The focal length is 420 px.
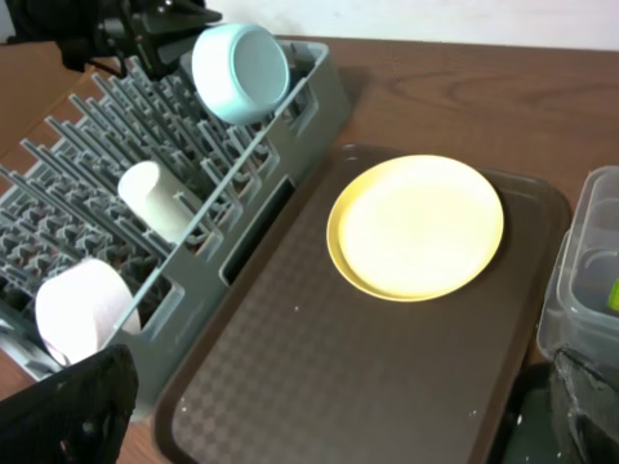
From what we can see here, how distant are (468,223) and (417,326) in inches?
4.78

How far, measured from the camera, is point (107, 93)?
675 mm

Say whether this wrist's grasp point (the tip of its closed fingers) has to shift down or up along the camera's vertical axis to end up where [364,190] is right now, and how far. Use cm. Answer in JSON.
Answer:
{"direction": "up", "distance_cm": 8.4}

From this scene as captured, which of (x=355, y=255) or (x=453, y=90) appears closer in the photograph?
(x=355, y=255)

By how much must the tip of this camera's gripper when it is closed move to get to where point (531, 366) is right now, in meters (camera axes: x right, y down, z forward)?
(0.179, 0.078, 0.241)

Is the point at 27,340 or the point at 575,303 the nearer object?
the point at 575,303

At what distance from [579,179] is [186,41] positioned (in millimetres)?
454

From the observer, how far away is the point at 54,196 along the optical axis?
2.034ft

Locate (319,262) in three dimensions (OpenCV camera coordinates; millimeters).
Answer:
(12, 34, 471)

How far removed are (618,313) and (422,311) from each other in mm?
162

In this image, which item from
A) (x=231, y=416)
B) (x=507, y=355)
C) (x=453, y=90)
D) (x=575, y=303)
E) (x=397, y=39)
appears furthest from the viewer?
(x=397, y=39)

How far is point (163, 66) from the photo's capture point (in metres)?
0.482

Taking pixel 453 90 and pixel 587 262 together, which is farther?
pixel 453 90

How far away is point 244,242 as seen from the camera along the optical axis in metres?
0.493

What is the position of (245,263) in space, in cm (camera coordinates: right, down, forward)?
(-7.4, 3.7, 49.7)

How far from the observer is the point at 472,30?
0.580m

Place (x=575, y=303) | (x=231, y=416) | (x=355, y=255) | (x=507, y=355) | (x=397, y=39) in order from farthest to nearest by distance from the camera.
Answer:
(x=397, y=39) > (x=355, y=255) > (x=231, y=416) > (x=507, y=355) > (x=575, y=303)

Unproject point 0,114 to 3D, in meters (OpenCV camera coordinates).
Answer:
(-0.596, -0.229, 0.844)

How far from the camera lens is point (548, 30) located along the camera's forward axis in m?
0.525

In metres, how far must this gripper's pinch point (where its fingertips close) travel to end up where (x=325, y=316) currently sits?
0.341

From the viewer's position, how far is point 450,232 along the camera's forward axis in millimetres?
428

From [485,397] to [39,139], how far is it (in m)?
0.918

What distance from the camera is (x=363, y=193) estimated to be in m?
0.488

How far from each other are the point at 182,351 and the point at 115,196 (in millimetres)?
302

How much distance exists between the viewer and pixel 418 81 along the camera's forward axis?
590 millimetres

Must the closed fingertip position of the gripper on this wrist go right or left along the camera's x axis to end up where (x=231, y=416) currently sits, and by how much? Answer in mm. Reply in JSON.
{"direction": "left", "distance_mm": 80}

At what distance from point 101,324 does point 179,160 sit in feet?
0.878
